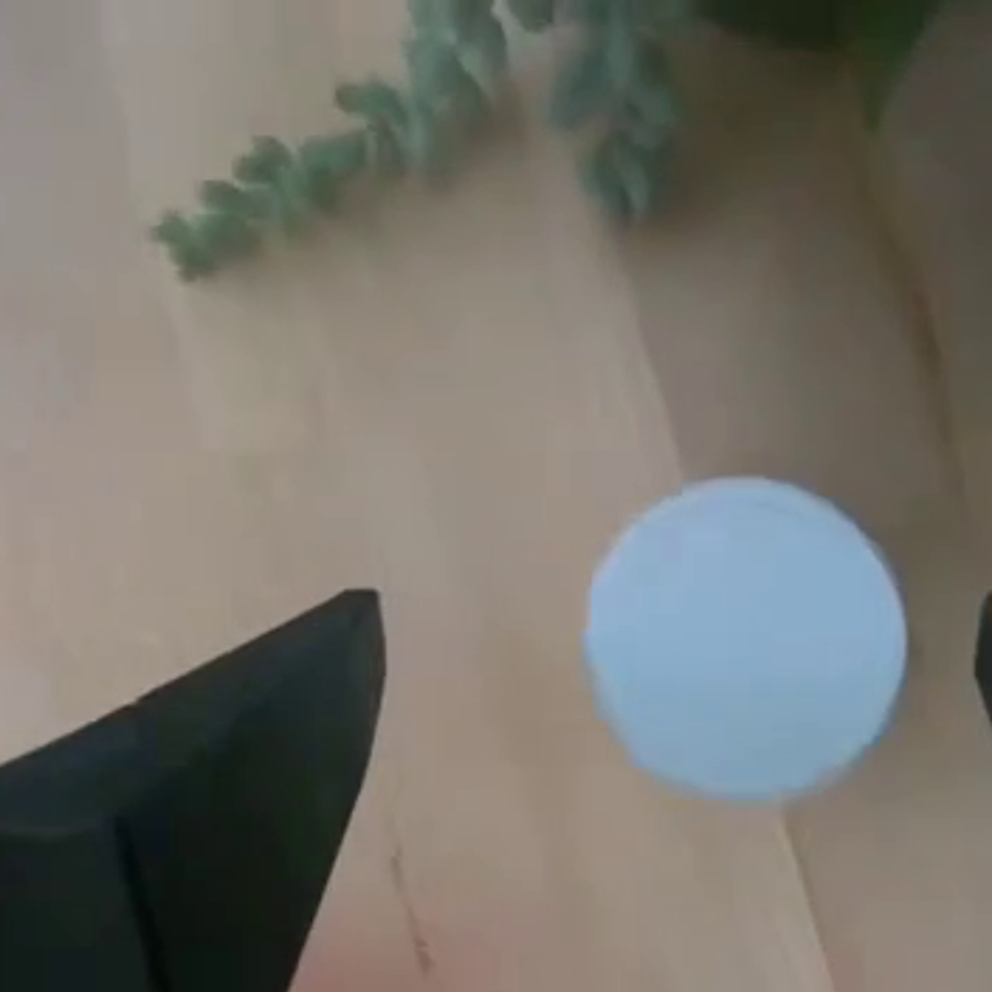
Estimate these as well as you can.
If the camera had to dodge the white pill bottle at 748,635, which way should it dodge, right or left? Left.
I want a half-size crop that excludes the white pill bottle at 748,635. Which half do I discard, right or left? Right.
